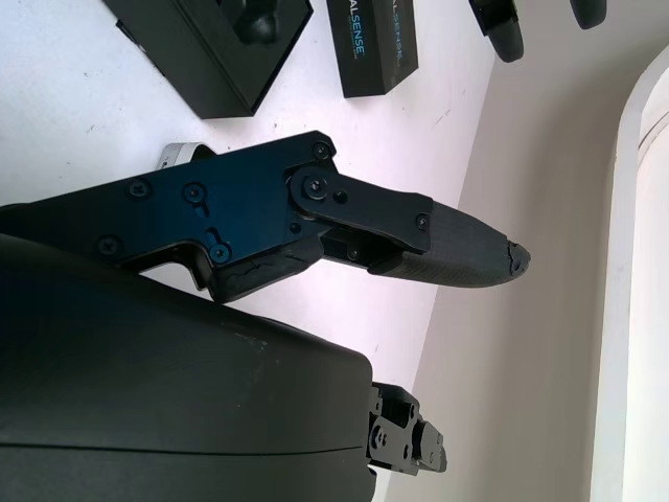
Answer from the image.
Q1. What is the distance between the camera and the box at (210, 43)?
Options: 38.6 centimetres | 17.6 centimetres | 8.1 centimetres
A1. 17.6 centimetres

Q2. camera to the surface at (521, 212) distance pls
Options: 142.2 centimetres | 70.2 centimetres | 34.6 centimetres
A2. 70.2 centimetres

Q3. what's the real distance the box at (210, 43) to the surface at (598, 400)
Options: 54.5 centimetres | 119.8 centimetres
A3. 54.5 centimetres

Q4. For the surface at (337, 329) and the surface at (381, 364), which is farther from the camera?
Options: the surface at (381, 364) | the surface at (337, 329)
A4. the surface at (381, 364)

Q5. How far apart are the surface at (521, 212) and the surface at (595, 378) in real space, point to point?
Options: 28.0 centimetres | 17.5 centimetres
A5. 28.0 centimetres

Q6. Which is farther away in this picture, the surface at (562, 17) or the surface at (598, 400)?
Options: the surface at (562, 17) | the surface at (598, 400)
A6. the surface at (562, 17)

